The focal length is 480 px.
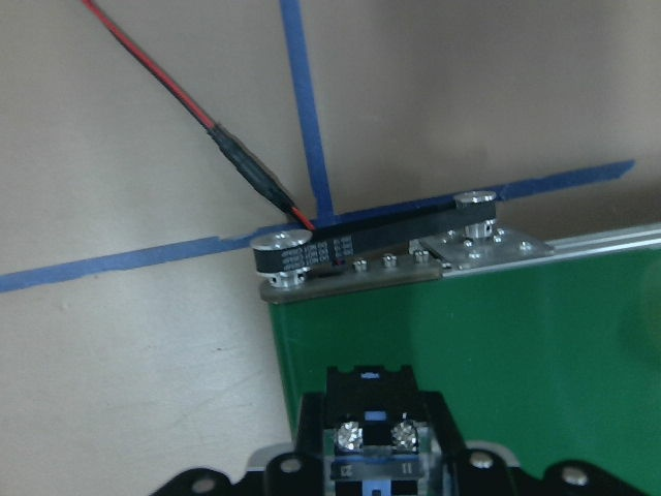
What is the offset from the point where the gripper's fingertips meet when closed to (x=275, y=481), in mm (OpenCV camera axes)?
(-25, -6, -53)

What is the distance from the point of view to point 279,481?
10.7 cm

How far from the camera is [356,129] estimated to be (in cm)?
26.6

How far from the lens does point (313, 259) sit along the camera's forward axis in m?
0.208

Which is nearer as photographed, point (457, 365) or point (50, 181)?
point (457, 365)

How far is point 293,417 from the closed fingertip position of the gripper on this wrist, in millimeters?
79

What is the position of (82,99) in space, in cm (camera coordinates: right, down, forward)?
(-13.1, -7.8, 25.0)

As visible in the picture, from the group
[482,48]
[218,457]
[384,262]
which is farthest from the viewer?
[218,457]

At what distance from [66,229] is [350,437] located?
0.694 feet

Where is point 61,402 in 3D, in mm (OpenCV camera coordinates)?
(-165, 93, 291)

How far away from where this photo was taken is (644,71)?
27.4 cm

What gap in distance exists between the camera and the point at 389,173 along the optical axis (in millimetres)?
274

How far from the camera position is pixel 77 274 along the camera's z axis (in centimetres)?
27.2

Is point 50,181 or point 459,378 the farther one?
point 50,181

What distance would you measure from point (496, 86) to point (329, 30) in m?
0.097

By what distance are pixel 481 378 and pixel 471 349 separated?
0.017m

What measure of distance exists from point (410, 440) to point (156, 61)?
0.724ft

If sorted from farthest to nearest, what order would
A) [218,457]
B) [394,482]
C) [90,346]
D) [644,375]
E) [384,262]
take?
[218,457] → [90,346] → [644,375] → [384,262] → [394,482]

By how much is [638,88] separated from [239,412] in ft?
1.012

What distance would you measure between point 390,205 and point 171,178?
0.124 meters

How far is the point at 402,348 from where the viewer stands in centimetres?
22.2

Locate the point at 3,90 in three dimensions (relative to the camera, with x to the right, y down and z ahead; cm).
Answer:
(-16.9, -8.2, 24.5)

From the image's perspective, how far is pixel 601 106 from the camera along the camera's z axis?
276 mm

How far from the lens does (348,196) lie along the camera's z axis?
0.901ft

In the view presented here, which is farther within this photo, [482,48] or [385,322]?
[482,48]

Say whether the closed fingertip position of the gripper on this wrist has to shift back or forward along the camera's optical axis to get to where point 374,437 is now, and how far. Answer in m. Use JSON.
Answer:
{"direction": "back", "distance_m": 0.026}

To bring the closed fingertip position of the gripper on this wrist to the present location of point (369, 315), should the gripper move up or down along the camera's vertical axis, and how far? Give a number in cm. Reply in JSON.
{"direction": "up", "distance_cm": 2.8}
